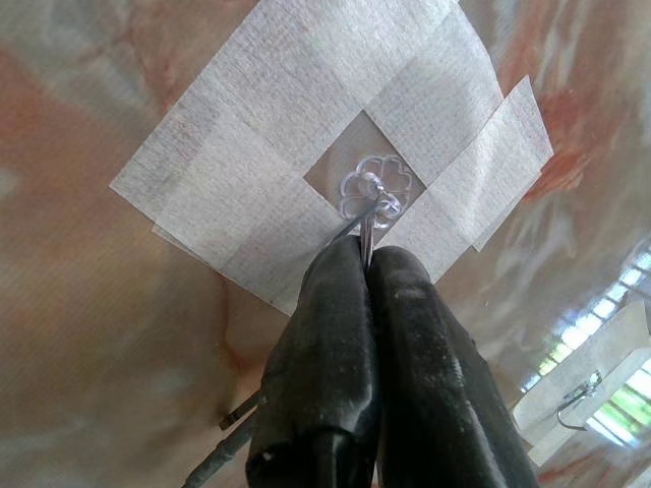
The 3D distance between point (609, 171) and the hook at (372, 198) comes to 104 millimeters.
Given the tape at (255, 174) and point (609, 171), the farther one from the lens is point (609, 171).
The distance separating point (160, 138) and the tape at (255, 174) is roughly 22 millimeters.
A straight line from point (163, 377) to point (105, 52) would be 80 millimeters long.
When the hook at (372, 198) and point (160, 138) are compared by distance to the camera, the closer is point (160, 138).
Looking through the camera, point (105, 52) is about 76 millimeters away.
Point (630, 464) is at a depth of 356 millimeters.
